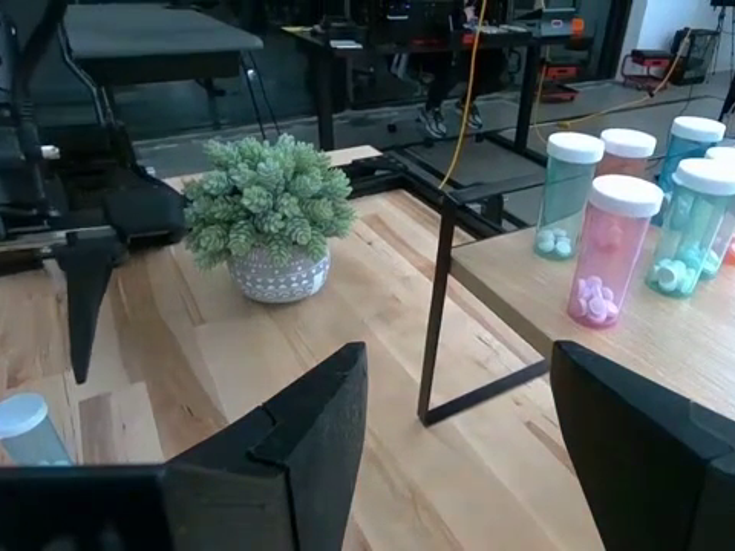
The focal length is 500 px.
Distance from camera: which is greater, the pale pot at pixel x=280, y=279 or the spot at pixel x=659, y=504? the pale pot at pixel x=280, y=279
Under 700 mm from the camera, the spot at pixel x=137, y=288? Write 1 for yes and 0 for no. 1
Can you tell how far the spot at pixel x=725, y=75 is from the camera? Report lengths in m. 4.475 m
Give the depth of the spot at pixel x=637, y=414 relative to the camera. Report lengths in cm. 6.8 cm
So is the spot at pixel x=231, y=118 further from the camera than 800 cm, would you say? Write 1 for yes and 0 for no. 0
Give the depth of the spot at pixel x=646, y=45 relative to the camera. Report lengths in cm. 459.0 cm
